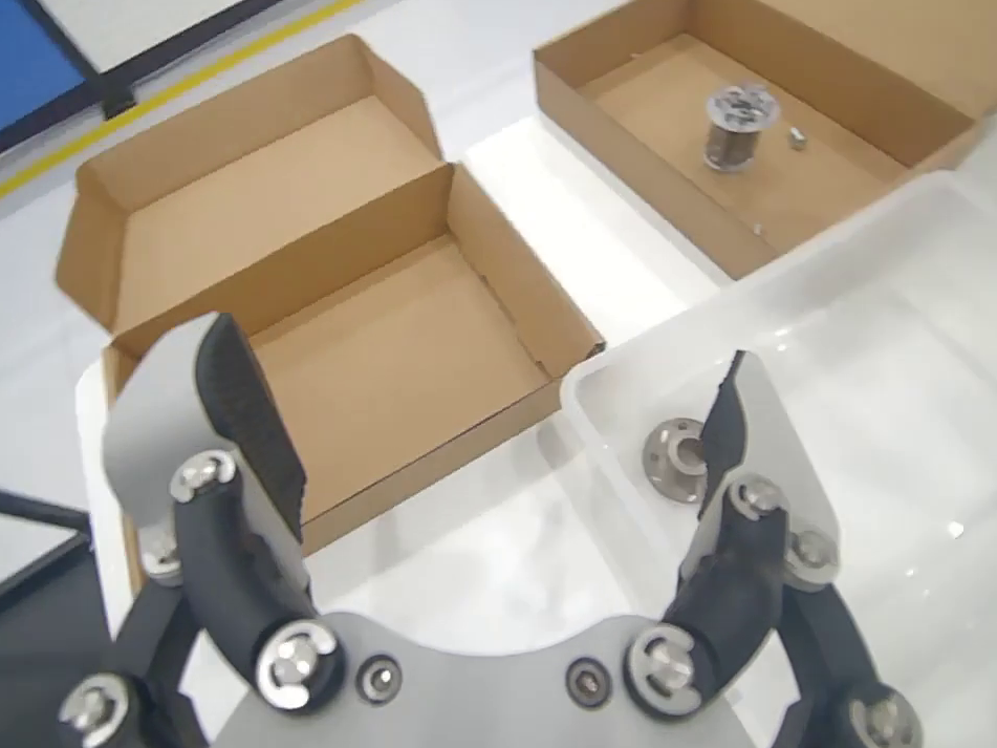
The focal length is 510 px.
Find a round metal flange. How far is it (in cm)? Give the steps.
Pixel: (671, 454)
Edges: (674, 418), (674, 500)
Apparent span = 500 − 418 = 82 px
Physical span ≈ 5.3 cm
Depth = focal length × physical span / apparent span = 510 × 5.3 / 82 = 33.0 cm
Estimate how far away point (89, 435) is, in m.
0.420
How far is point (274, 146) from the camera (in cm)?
52.0
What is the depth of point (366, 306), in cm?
44.1
